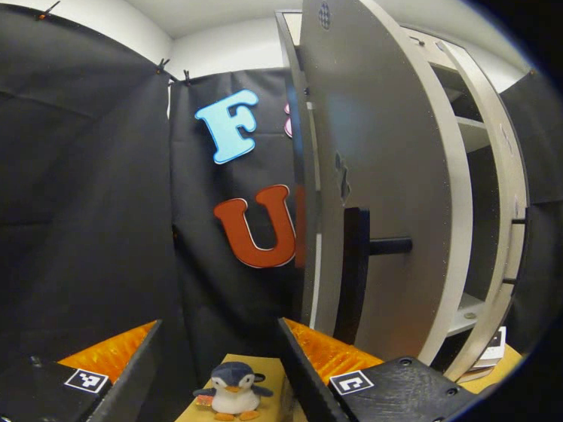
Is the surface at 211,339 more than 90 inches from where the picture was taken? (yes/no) no
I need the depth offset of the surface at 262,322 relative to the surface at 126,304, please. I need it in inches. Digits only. 13.3
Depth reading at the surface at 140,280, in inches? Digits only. 28.0
